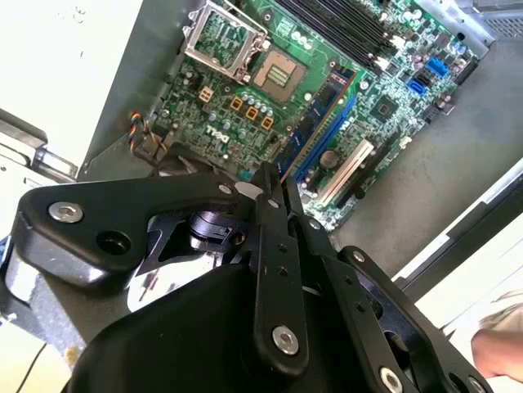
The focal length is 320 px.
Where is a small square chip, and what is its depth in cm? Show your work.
Pixel: (386, 106)
Edge pixels: (377, 119), (391, 100)
Apparent span = sqrt((391 - 377)^2 + (119 - 100)^2) = 24 px
Physical span ≈ 2.3 cm
Distance = focal length * physical span / apparent span = 320 * 2.3 / 24 = 30.7 cm
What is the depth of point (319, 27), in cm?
29.3
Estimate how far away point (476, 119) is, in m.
0.282
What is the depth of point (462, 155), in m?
0.277
